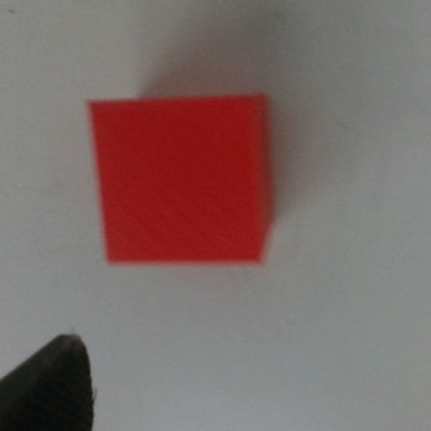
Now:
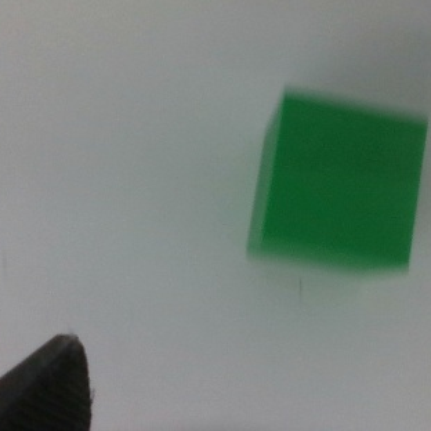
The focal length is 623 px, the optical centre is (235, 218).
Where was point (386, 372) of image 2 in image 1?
out of view
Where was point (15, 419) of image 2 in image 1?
on the gripper
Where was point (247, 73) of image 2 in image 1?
out of view
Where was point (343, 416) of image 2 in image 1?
out of view
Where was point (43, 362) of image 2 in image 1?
on the gripper
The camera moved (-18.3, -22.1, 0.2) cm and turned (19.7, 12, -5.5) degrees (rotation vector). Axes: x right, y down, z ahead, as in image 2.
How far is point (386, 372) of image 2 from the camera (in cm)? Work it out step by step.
Same point in image 1: out of view, so can't triangulate
Estimated depth ≈ 24.9 cm
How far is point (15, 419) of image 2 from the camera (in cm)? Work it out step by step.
Same point in image 1: it moves with the camera, so can't triangulate
Estimated depth ≈ 8.7 cm
